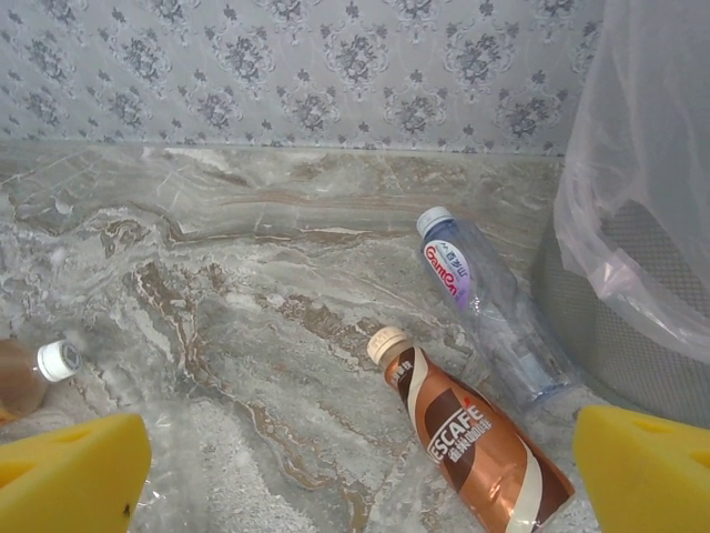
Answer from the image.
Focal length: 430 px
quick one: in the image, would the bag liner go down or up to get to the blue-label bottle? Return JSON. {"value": "down"}
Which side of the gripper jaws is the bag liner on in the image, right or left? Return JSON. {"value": "right"}
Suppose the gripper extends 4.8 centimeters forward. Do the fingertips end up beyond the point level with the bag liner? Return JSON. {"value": false}
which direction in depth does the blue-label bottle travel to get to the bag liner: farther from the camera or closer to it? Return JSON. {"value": "closer"}
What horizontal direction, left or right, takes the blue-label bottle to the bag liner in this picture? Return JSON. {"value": "right"}
